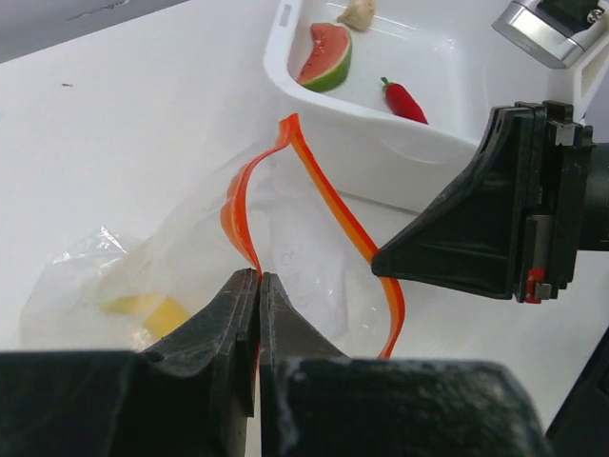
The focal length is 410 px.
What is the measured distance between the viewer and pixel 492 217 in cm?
22.5

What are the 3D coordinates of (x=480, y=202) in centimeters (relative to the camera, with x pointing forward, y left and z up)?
(22.5, -9.2, 1.4)

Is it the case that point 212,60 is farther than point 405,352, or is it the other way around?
point 212,60

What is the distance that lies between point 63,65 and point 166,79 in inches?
4.94

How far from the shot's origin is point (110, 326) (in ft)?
1.119

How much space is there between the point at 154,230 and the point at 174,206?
3.6 cm

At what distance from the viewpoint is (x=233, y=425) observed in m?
0.081

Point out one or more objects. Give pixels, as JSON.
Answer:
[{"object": "orange-red zipper", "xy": [244, 205]}]

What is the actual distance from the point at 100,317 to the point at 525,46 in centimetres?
35.8

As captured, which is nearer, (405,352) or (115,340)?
(115,340)

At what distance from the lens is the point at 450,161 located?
1.266ft

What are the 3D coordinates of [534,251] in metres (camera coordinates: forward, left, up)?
(0.216, -0.115, -0.012)

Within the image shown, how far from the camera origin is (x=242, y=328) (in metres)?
0.095

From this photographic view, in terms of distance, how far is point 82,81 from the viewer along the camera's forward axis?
483 mm

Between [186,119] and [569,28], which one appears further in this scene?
[186,119]

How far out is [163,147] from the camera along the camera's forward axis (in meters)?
0.465

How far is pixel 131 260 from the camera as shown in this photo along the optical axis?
1.255 feet

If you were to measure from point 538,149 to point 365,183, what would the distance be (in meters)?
0.253
